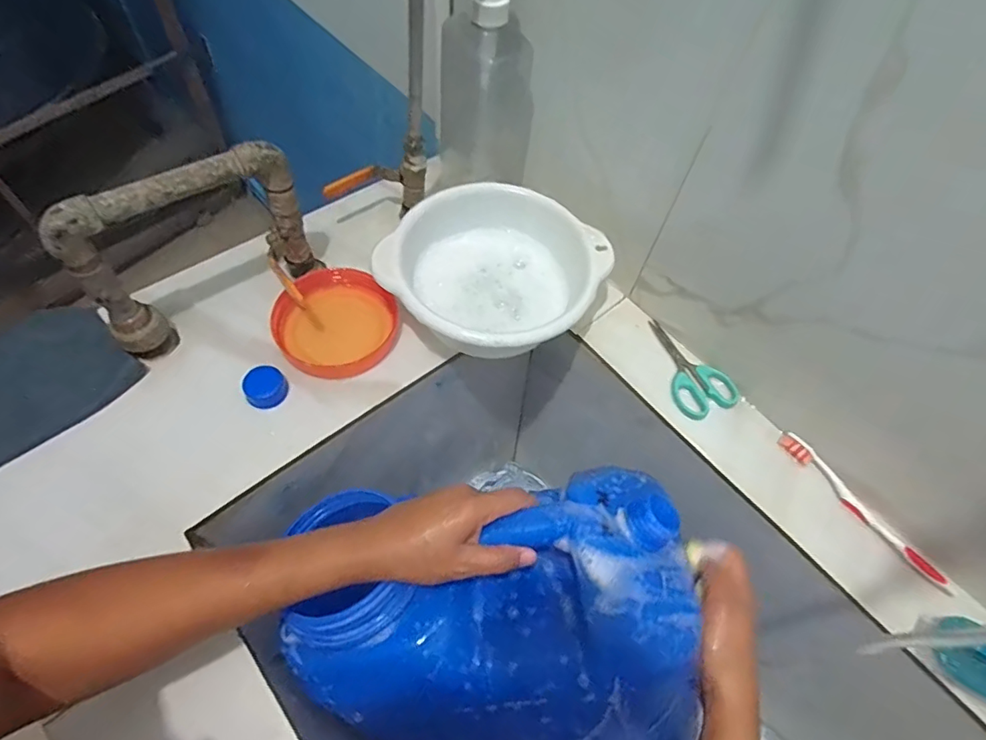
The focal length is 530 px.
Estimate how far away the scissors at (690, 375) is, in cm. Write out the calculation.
Opposite edges: (650, 327), (741, 396)
Real span parallel to the image plane: about 12.1 cm
Span in pixels = sqrt((741 - 650)^2 + (396 - 327)^2) = 114 px
Distance from the camera = focal length * real span / span in pixels = 530 * 12.1 / 114 = 56.3 cm
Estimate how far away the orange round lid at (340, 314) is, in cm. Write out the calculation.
Opposite edges: (270, 323), (399, 323)
Real span parallel to the image plane: about 13.4 cm
Span in pixels = 399 - 270 = 129 px
Distance from the camera = focal length * real span / span in pixels = 530 * 13.4 / 129 = 55.1 cm
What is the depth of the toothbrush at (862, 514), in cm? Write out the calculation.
Opposite edges: (781, 433), (951, 594)
Real span parallel to the image plane: about 21.5 cm
Span in pixels = sqrt((951 - 781)^2 + (594 - 433)^2) = 234 px
Distance from the camera = focal length * real span / span in pixels = 530 * 21.5 / 234 = 48.7 cm
